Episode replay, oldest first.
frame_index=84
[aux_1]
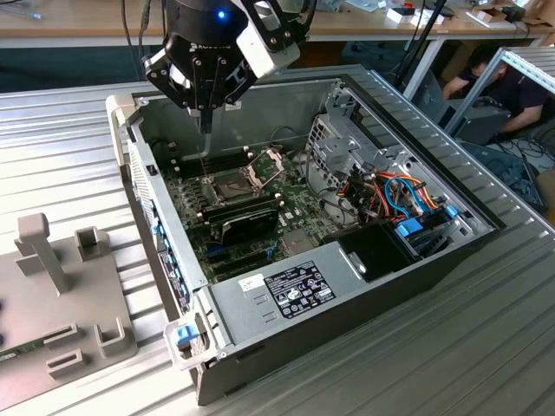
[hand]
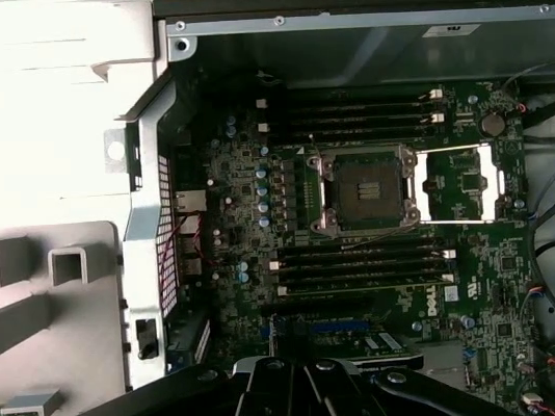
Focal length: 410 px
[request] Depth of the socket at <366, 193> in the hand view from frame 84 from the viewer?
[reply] 0.360 m
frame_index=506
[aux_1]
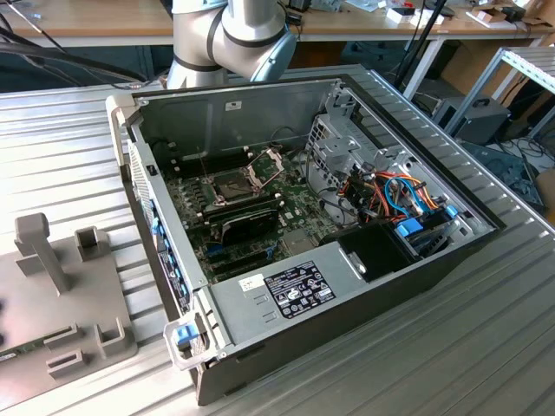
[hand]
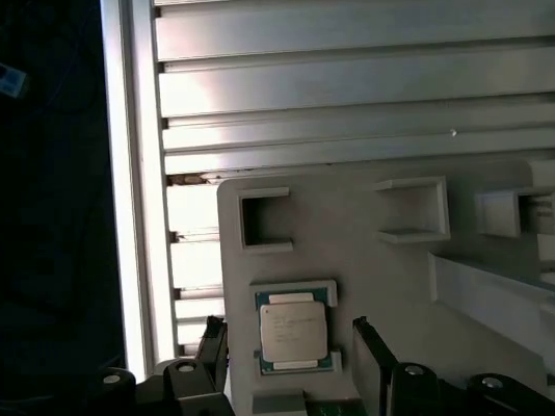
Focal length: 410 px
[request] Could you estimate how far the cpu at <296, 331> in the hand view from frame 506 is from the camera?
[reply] 0.270 m
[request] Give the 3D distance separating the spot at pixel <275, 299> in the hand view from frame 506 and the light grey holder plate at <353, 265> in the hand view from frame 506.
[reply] 0.059 m
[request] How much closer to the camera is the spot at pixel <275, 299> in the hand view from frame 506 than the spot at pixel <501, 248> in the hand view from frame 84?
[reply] 0.098 m
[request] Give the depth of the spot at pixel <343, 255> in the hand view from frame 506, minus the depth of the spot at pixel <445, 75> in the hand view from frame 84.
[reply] -0.065 m
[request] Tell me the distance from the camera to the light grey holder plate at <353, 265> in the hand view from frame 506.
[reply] 0.285 m
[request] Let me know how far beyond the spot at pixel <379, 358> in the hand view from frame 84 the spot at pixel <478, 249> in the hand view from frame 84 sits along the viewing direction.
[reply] 0.075 m
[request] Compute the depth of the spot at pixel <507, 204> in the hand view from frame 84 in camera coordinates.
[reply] 0.365 m
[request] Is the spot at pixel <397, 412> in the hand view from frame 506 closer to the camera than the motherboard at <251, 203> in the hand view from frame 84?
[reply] yes
